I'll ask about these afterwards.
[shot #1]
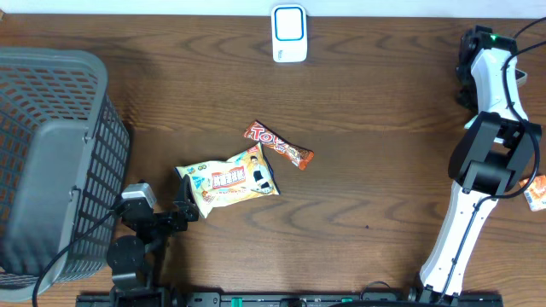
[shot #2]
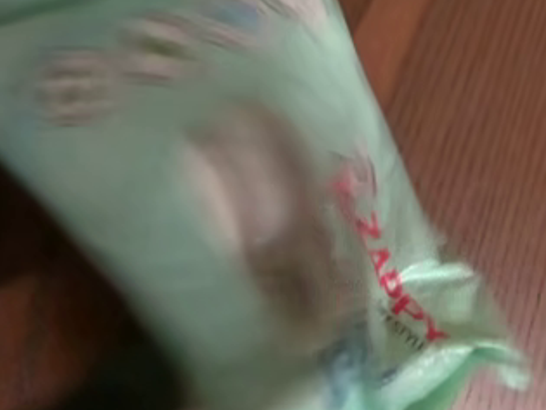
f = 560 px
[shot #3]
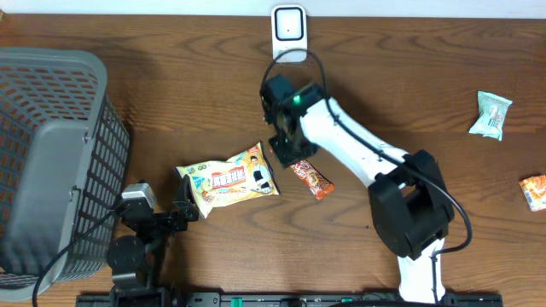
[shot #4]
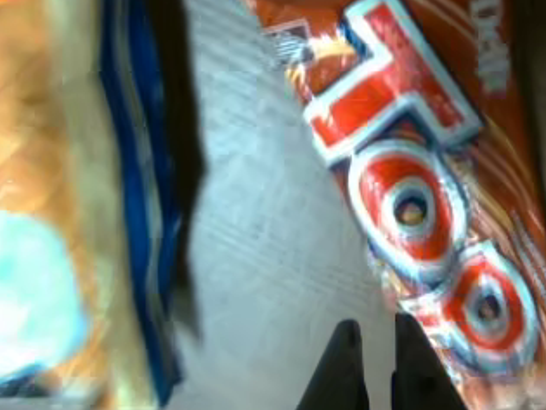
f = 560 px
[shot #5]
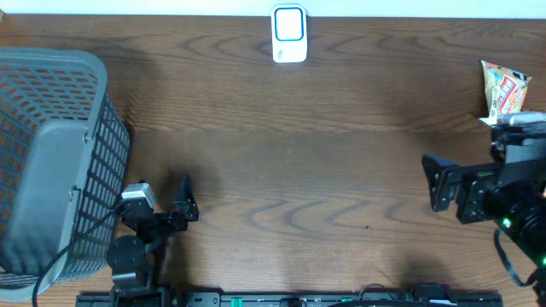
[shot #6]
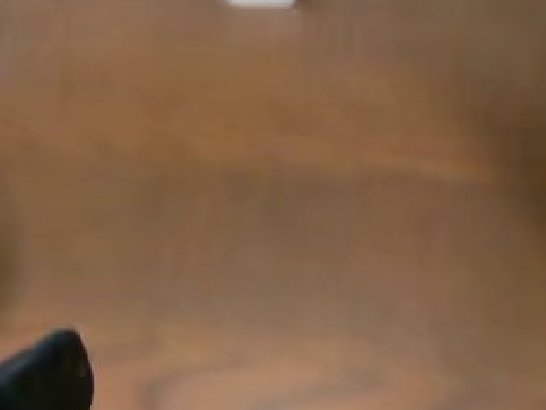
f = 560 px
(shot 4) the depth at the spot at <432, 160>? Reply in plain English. 0.111 metres or so.
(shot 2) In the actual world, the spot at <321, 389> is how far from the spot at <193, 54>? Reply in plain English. Roughly 0.066 metres in a straight line.
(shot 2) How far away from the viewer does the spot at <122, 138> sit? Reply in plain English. Estimated at 0.105 metres.
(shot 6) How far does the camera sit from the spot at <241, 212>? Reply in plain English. Somewhere near 0.542 metres.
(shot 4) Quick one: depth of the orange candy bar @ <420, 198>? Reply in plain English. 0.114 metres.
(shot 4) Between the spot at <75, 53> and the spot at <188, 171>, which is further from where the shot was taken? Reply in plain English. The spot at <188, 171>, it's more distant.
